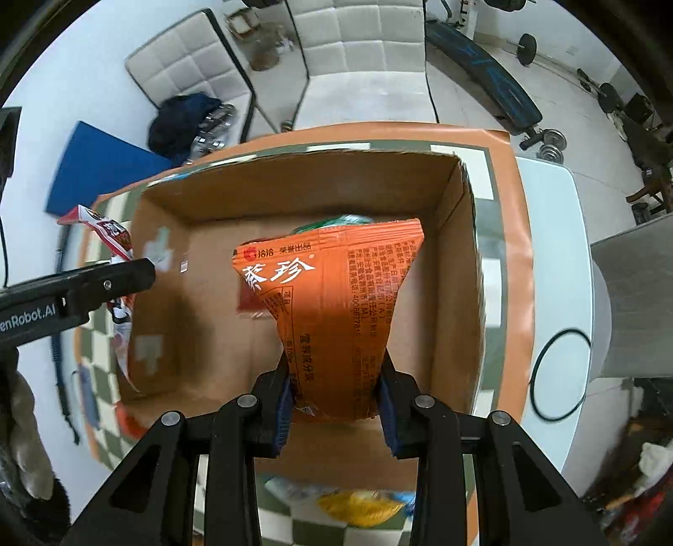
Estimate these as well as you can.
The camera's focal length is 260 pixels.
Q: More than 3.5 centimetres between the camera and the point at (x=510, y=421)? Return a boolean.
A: true
